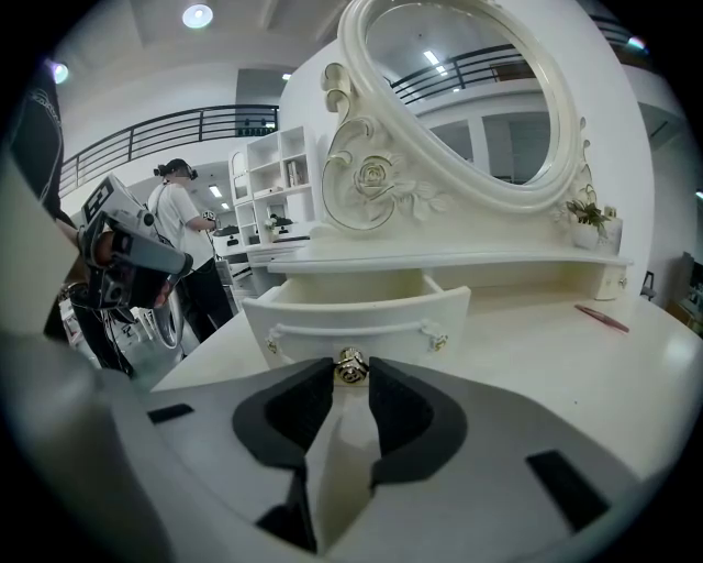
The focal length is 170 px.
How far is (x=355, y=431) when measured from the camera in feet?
0.287

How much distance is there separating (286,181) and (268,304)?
174.3 centimetres

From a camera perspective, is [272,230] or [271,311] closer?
[271,311]

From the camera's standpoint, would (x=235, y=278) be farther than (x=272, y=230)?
No

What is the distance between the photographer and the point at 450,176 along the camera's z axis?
0.204m

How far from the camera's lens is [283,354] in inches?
4.76

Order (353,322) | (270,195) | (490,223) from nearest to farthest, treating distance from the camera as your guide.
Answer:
(353,322)
(490,223)
(270,195)

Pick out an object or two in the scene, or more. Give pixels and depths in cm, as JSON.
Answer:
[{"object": "drawer", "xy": [361, 308], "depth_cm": 10.8}]

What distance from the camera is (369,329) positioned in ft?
0.360

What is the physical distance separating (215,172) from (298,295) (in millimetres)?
4101

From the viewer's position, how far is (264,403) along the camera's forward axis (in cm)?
5.2

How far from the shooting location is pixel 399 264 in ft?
0.465

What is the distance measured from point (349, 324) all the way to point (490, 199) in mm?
289

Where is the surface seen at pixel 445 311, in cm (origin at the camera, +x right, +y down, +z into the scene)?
(6.3, 2.2, 10.1)

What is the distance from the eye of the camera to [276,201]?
1.737m

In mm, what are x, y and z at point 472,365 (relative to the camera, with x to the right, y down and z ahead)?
(111, 79, 121)

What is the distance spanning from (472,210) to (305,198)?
6.046ft

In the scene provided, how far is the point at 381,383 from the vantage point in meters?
0.086
